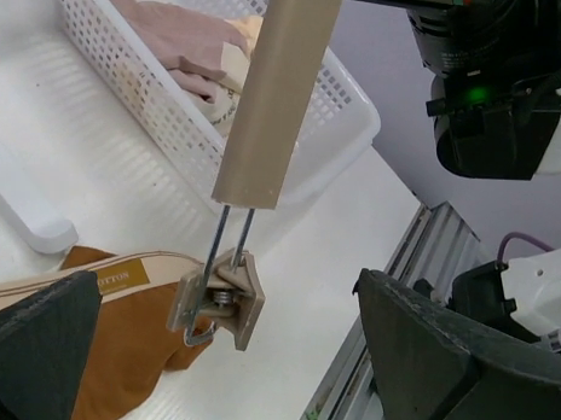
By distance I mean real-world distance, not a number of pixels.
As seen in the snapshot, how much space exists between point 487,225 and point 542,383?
2.583ft

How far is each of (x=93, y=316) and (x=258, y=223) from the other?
0.392 meters

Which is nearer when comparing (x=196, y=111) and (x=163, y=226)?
(x=196, y=111)

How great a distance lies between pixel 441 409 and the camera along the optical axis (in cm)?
8.3

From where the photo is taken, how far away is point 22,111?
408 millimetres

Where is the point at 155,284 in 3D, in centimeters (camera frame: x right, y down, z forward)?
(-9.9, 5.9, 36.6)

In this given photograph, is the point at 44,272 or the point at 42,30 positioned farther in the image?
the point at 42,30

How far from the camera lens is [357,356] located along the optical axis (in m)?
0.523

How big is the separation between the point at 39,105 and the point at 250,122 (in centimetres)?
35.9

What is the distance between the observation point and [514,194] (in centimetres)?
74.8

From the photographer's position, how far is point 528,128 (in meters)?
0.291

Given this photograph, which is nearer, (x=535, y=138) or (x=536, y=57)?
(x=536, y=57)

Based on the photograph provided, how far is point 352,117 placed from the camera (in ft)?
1.902

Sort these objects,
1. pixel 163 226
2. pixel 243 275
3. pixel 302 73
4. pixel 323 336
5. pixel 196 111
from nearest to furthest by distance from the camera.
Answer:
pixel 302 73, pixel 243 275, pixel 196 111, pixel 163 226, pixel 323 336

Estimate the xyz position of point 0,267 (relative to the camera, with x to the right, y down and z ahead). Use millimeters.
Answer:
(-209, 43, 336)

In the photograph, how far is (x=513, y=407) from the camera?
2.44 inches

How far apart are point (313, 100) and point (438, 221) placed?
301 mm

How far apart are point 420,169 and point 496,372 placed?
29.49 inches

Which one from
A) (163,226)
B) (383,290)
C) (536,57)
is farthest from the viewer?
(163,226)

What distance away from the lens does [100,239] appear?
0.397 meters

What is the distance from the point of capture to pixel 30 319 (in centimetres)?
9.6

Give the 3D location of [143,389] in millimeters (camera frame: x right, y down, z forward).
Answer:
(-102, 134, 340)

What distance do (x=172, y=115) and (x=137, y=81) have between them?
1.90 inches
